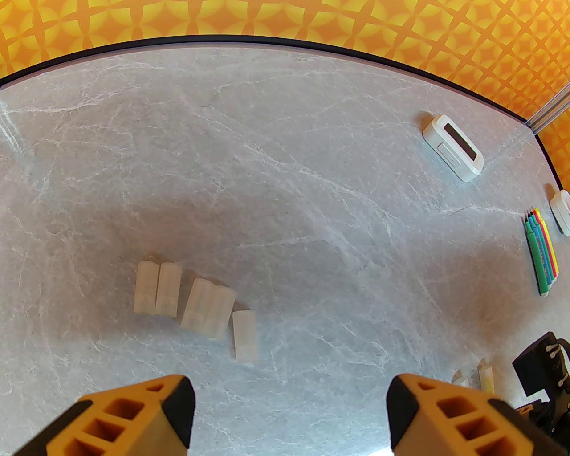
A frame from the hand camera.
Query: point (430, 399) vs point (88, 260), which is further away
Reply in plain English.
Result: Between point (430, 399) and point (88, 260), the more distant from the lens is point (88, 260).
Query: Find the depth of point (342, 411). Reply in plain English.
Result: From the lens, point (342, 411) is about 19.7 cm away.
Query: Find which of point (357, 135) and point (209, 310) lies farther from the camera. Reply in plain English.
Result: Comparing how far point (357, 135) and point (209, 310) are from the camera, the farther is point (357, 135).
